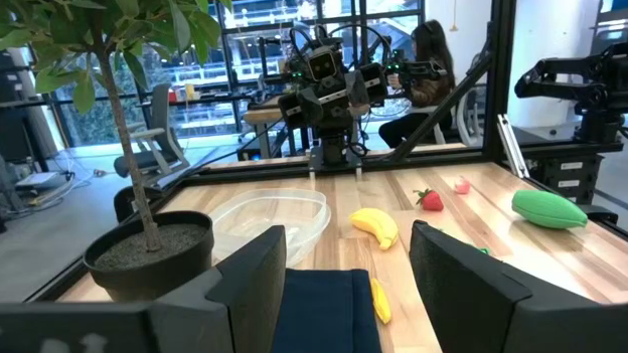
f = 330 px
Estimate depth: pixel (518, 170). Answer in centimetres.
64.7 centimetres
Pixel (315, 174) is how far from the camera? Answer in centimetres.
77.2 centimetres
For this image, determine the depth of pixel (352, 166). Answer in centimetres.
75.0 centimetres
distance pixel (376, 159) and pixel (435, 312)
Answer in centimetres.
69.7 centimetres
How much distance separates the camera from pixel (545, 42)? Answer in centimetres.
361.3 centimetres
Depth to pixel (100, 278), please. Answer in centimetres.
28.3 centimetres
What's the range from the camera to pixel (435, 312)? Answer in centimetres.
8.6 centimetres
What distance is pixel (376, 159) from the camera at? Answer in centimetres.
76.9 centimetres
